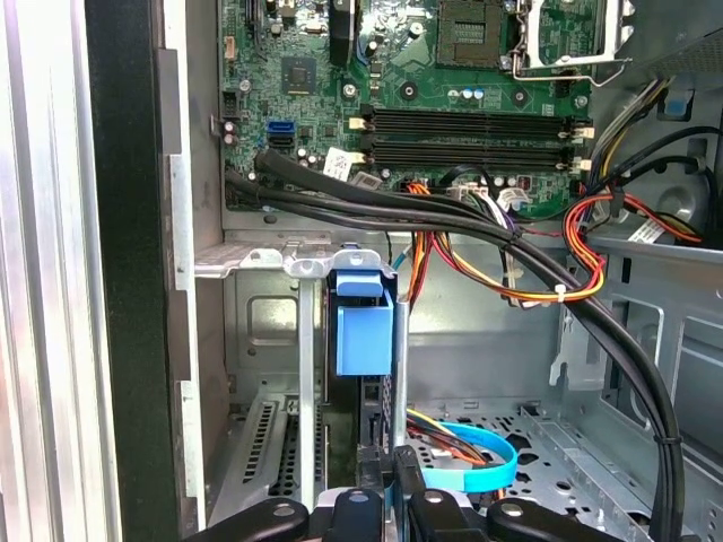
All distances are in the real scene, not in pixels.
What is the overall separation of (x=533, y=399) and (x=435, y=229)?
0.189 metres

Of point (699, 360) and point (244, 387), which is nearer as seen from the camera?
point (699, 360)

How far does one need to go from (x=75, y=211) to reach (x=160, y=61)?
0.213m

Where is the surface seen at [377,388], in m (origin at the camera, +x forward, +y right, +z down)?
(0.179, 0.006, 0.045)

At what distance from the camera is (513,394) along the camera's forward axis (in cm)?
34.9

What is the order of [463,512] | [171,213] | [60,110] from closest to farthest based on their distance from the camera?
[463,512], [171,213], [60,110]

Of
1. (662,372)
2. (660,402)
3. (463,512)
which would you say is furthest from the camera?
(662,372)

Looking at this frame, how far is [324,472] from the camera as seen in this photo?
0.181 metres

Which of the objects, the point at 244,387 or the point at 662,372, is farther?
the point at 244,387

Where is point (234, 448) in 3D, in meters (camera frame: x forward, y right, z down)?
(0.255, -0.073, 0.099)

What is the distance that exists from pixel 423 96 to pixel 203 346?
0.684ft

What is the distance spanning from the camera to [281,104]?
284 mm

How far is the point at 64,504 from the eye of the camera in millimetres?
332

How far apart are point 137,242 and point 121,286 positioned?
1.5cm

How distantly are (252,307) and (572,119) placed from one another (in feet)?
0.817

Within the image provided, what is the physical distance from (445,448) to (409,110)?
20.4 cm

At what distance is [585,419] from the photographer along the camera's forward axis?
31.0cm

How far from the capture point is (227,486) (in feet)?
0.713

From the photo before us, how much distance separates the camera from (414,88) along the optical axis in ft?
0.951

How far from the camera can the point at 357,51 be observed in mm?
272

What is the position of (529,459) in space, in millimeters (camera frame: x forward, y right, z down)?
(282, 106, 116)

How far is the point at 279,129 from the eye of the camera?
28.1 centimetres

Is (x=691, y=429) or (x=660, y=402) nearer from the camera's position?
(x=660, y=402)
